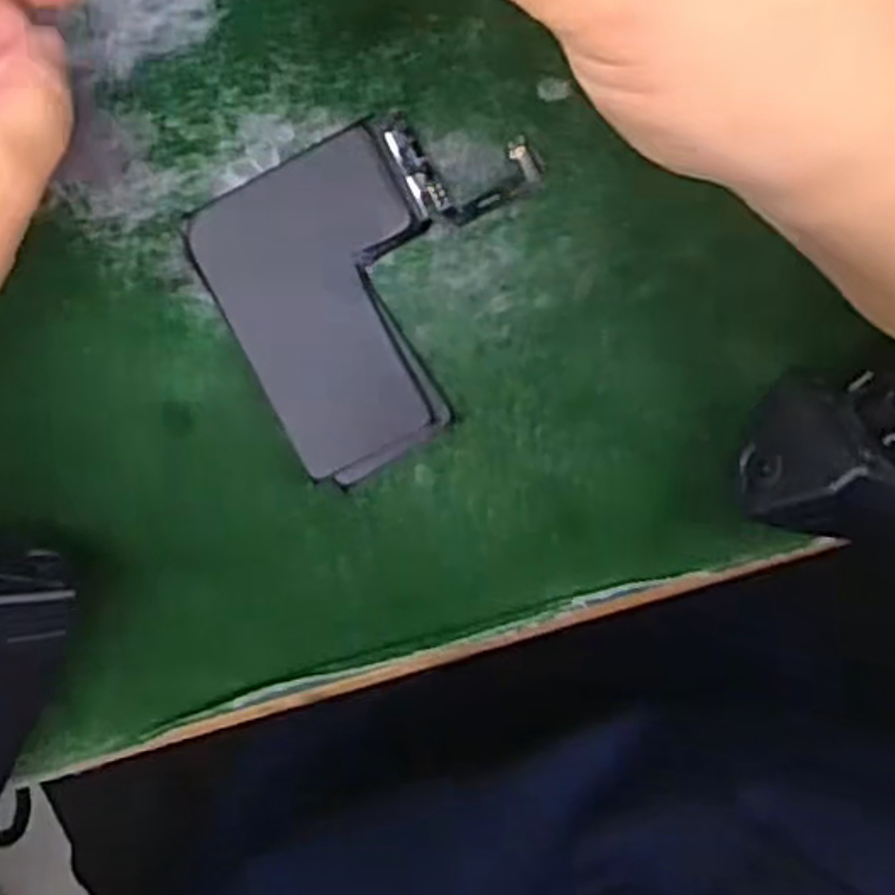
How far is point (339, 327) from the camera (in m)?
0.263
